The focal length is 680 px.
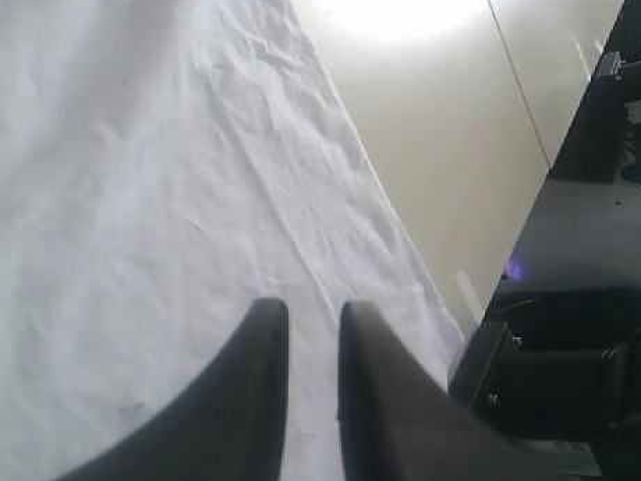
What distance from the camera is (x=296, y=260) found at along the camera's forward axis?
16.73 inches

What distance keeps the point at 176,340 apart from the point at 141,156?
92mm

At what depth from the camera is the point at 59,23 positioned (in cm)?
31.2

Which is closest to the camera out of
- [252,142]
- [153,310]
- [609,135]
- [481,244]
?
[153,310]

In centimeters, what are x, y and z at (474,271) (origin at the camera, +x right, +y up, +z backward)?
(14.1, -2.8, -63.0)

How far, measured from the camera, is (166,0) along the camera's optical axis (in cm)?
35.7

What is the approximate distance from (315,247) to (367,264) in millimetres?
59

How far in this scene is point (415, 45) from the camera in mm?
603

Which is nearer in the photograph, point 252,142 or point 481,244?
point 252,142

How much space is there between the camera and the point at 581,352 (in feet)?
1.837

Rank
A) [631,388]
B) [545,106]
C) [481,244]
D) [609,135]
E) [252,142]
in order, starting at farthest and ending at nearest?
[609,135], [545,106], [481,244], [631,388], [252,142]

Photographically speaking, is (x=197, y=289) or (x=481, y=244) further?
(x=481, y=244)

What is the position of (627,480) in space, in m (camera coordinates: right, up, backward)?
(0.227, -0.176, -0.520)

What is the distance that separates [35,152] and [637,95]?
0.998 m

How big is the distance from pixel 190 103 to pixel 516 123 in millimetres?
496

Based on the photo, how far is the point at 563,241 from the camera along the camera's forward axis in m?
1.405

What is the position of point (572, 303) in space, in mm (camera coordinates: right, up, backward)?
(528, -131, -1448)

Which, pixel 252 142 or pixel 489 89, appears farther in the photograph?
pixel 489 89

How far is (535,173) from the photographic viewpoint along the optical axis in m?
0.789

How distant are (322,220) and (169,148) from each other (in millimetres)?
130

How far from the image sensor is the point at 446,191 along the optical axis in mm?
606

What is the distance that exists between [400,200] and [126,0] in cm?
27.1

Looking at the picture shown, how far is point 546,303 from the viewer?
4.860 ft
